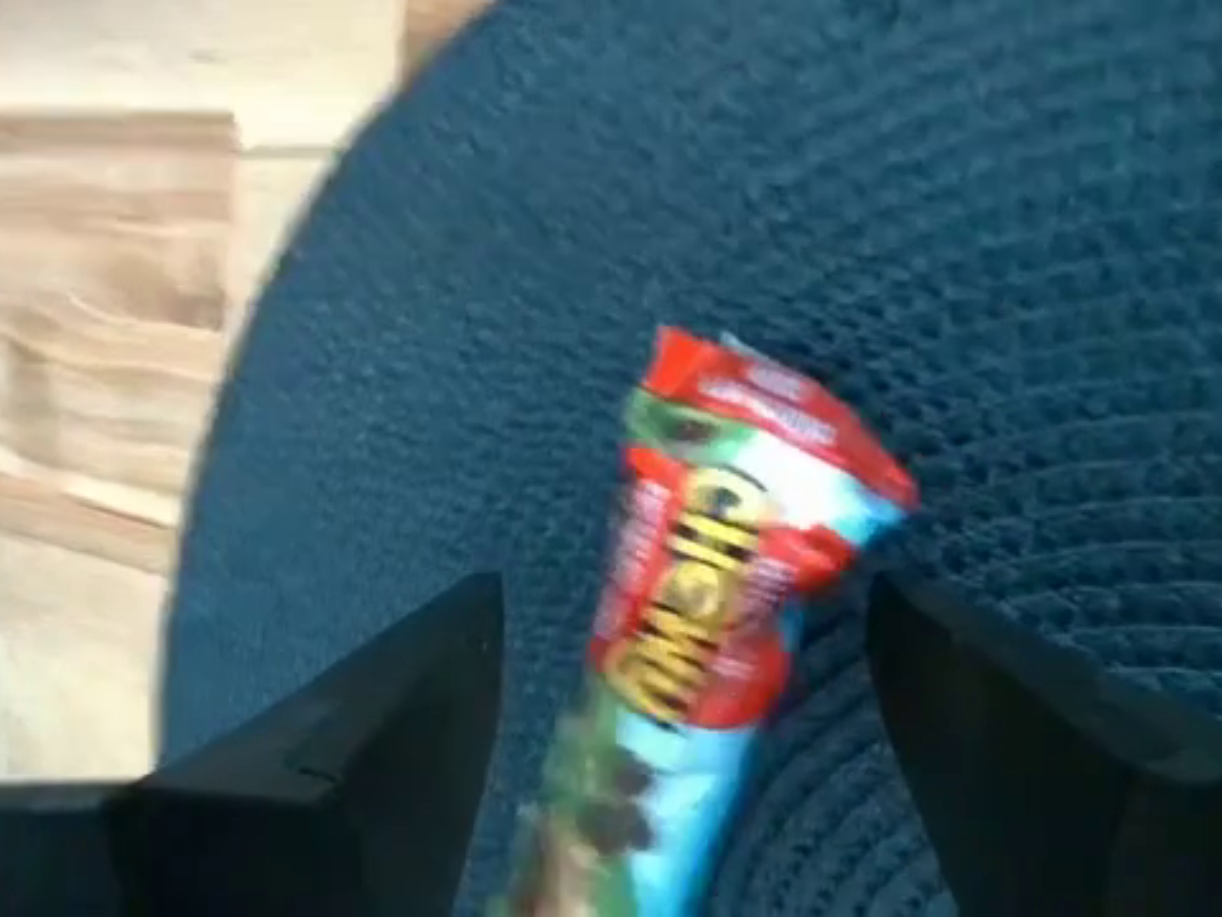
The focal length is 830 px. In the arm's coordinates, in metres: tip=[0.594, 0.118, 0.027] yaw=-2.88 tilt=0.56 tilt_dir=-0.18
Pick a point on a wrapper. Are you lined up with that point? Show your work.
Wrapper: at (767, 487)
Where the gripper would land: (688, 598)
Offset right in the picture ≈ 0.012 m
Offset up in the picture ≈ 0.017 m
Picture right, in the arm's axes = (cos(yaw), sin(yaw)) = (cos(-2.88), sin(-2.88)) = (-0.966, -0.259)
Picture up, in the arm's axes = (-sin(yaw), cos(yaw)) = (0.259, -0.966)
Move = offset right × picture right + offset up × picture up = 0.012 × (-0.966, -0.259) + 0.017 × (0.259, -0.966) = (-0.007, -0.020) m
New position = tip + move = (0.594, 0.118) + (-0.007, -0.020) = (0.587, 0.098) m
Length of the move = √((-0.007)² + (-0.020)²) = 0.021 m
Lined up (within 0.02 m)? 0.021 ≥ 0.02, so no
